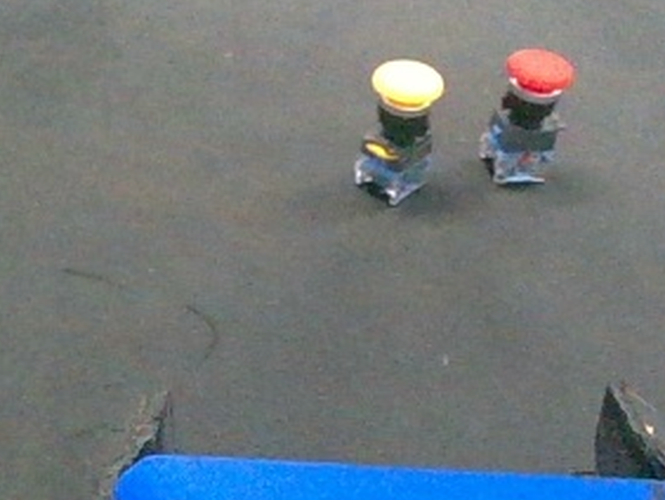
Pick the farther one: the spot at <194, 442> or the spot at <104, 496>.
(A) the spot at <194, 442>
(B) the spot at <104, 496>
Answer:
A
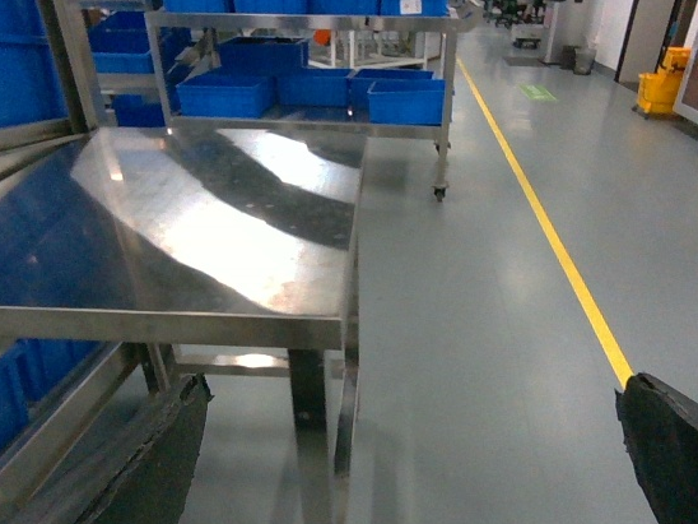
Pick the farther one: the spot at <320, 459> or the spot at <399, 499>.
(A) the spot at <399, 499>
(B) the spot at <320, 459>
Answer:
A
